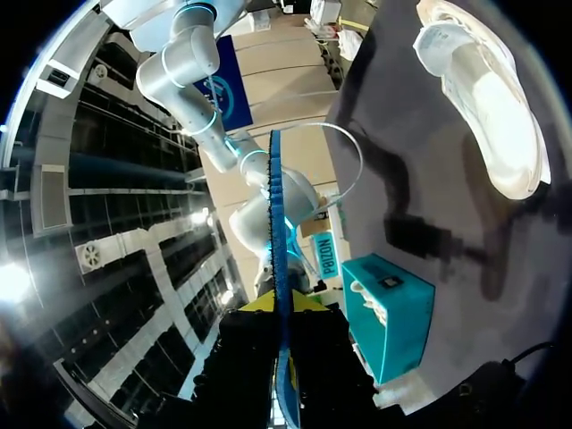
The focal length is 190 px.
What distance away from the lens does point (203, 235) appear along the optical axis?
6.928 m

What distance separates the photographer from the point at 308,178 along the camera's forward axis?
7.073 ft

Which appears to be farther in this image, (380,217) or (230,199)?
(230,199)

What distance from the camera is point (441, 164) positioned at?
0.249m

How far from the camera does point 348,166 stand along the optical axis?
2.469 feet

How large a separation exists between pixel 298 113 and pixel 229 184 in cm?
117.3

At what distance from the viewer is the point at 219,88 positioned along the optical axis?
1428mm

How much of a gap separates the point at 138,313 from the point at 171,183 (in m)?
4.279

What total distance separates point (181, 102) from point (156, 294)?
18.355ft

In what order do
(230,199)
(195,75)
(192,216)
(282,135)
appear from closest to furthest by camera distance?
(195,75) < (282,135) < (230,199) < (192,216)

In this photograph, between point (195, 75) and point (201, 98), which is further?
point (201, 98)

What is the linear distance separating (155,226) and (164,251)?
80.8 cm

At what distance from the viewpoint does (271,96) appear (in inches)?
75.03

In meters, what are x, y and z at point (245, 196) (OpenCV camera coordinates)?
(-0.465, -0.272, 2.216)

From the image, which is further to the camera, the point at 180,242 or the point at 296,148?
the point at 180,242

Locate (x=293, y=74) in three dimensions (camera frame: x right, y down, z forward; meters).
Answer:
(0.116, -1.810, 1.864)

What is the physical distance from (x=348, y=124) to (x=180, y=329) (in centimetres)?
646.0

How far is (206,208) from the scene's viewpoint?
23.043 feet

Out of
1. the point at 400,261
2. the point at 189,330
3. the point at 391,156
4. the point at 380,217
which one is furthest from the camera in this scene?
the point at 189,330

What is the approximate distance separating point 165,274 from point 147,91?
583.3 cm

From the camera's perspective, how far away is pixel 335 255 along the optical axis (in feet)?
5.200

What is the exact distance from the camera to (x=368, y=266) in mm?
563

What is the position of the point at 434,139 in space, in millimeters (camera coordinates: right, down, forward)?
(280, -147, 245)
